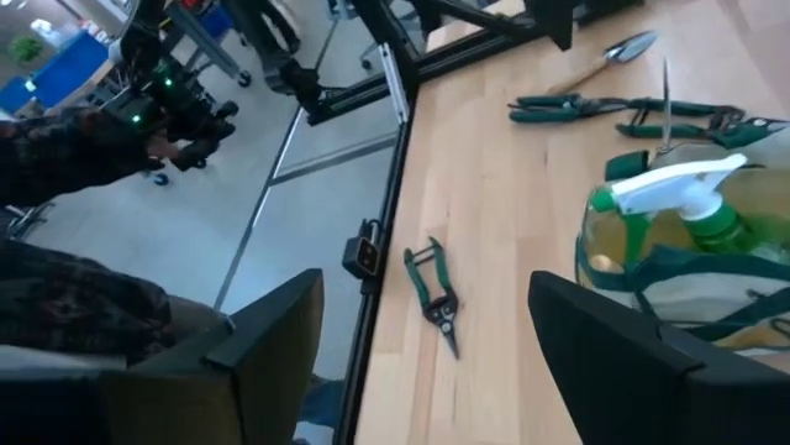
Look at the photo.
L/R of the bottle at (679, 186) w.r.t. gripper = right
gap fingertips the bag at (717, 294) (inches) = 10
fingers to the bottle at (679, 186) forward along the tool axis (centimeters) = 17
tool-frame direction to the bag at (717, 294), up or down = down
